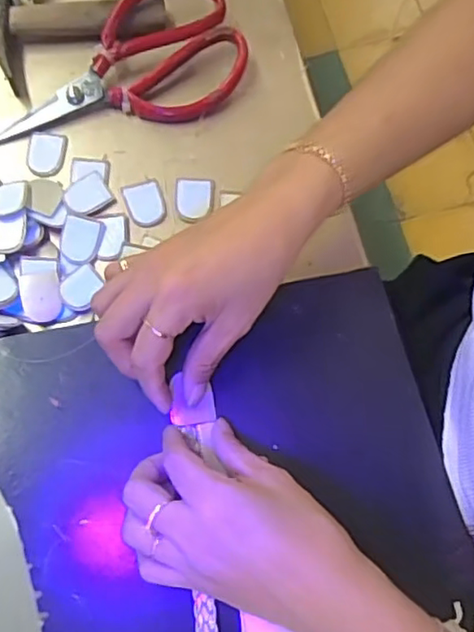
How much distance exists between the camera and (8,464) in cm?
34.3

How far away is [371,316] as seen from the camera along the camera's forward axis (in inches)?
15.63

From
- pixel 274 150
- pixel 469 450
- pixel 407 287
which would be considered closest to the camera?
pixel 469 450

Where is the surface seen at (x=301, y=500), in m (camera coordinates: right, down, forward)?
(0.032, 0.094, 0.305)

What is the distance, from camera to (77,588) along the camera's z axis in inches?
12.93

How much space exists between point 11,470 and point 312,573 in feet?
0.602

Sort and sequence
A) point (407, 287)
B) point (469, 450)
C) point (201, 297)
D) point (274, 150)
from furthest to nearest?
1. point (407, 287)
2. point (274, 150)
3. point (469, 450)
4. point (201, 297)

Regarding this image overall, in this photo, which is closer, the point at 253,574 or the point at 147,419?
the point at 253,574

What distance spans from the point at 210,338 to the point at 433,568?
0.180 metres

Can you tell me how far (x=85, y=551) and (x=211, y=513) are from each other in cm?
10.3

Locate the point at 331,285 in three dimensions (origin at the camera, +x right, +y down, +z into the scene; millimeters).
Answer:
(58, -17, 401)

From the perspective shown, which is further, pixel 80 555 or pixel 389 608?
pixel 80 555

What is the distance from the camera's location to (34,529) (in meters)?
0.331

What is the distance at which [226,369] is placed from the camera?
37.7 centimetres

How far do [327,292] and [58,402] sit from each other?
0.183m

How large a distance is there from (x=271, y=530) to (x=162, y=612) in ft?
0.352

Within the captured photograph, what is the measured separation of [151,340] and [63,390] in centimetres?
8.2

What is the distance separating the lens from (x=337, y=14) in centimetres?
136.4

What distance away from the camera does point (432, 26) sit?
37.8 cm

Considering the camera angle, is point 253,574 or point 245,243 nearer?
point 253,574

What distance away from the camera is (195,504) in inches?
11.46

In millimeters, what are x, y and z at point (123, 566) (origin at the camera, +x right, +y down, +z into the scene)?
(-67, 149, 340)

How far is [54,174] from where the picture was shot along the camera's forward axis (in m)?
0.433
